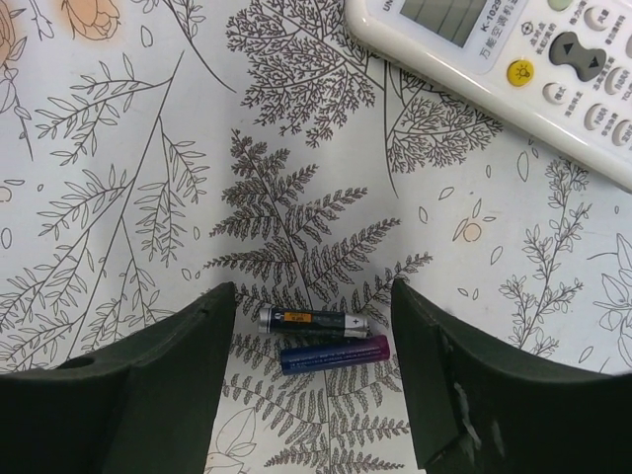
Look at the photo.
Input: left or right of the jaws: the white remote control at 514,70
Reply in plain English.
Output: Horizontally, the white remote control at 514,70 is offset from the gripper to the right.
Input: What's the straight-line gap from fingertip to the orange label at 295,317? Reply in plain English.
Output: The separation between the fingertips and the orange label at 295,317 measures 0.5 inches.
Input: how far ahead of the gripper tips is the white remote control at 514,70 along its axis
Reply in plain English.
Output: In the pointing direction, the distance still to close between the jaws and the white remote control at 514,70 is 1.5 inches.
